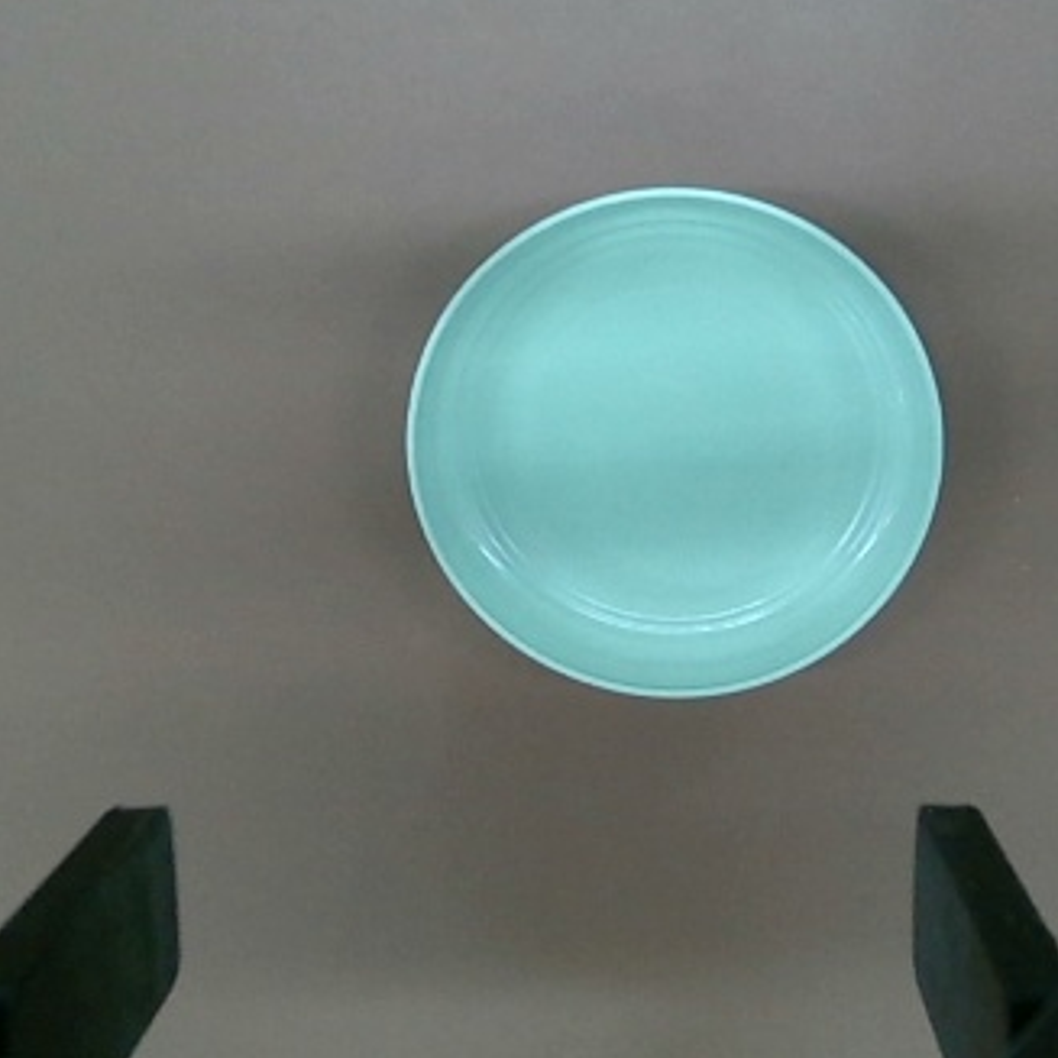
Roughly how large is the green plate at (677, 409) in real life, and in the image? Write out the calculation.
Actual span ≈ 19.5 cm
Opposite edges: (409, 441), (939, 441)
Span in the image = 939 - 409 = 530 px
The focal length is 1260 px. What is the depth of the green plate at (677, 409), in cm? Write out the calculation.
Depth = focal length * actual span / span in the image = 1260 * 19.5 / 530 = 46.4 cm
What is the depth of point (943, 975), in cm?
13.7
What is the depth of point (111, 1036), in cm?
13.2
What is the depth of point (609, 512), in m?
0.491
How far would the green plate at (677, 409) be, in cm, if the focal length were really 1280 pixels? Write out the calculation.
Depth = focal length * actual span / span in the image = 1280 * 19.5 / 530 = 47.1 cm
